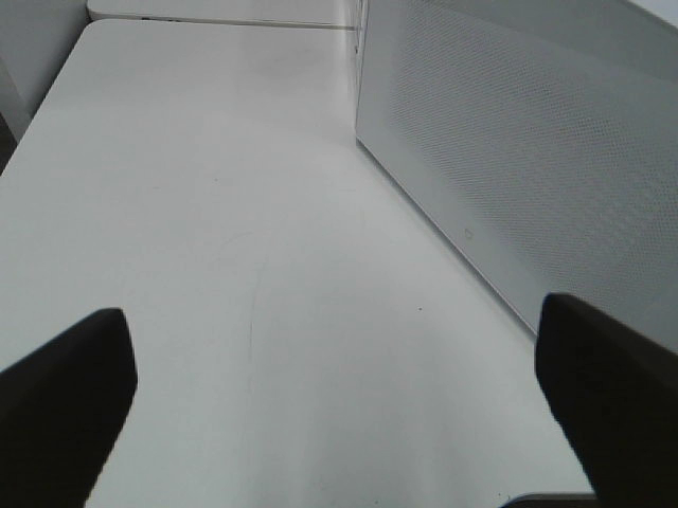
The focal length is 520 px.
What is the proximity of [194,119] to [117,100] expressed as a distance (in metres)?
0.092

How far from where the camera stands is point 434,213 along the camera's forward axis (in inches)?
18.62

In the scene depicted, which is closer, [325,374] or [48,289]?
[325,374]

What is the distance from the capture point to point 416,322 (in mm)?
413

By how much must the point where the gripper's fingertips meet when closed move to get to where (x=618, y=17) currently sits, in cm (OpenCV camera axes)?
(14.1, -13.9, 14.3)

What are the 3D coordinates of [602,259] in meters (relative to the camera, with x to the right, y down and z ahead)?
(0.163, 0.018, 0.325)

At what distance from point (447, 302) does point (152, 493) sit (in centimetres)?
25.0

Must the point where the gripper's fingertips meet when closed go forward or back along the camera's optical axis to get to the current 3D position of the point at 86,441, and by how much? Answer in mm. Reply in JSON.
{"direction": "back", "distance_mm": 20}

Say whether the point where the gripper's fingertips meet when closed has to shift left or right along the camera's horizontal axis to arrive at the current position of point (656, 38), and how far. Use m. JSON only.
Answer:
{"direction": "right", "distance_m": 0.152}

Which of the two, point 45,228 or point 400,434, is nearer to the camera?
point 400,434

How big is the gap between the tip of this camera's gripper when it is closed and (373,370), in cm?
27.4

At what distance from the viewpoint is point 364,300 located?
424 mm

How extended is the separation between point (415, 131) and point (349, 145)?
0.114 meters

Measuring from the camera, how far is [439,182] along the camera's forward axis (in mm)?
447

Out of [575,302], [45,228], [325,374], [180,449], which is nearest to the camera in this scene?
[575,302]

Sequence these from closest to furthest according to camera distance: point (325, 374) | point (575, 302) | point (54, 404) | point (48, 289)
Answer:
point (54, 404), point (575, 302), point (325, 374), point (48, 289)

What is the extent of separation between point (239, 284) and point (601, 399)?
1.161 ft

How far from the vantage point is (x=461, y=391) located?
1.240 ft

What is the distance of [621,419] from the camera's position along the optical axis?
0.093m

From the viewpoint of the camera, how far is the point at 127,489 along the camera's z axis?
0.324 m

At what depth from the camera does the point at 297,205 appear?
0.488 meters

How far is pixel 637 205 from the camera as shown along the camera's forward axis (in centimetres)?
29.1

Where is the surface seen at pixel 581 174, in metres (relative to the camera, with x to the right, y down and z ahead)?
(0.147, -0.034, 0.317)

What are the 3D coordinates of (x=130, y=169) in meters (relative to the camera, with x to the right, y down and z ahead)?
(-0.200, -0.059, 0.509)

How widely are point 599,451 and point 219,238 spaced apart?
39.1 cm

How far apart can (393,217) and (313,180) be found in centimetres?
8.9

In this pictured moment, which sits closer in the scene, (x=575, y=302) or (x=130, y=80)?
(x=575, y=302)
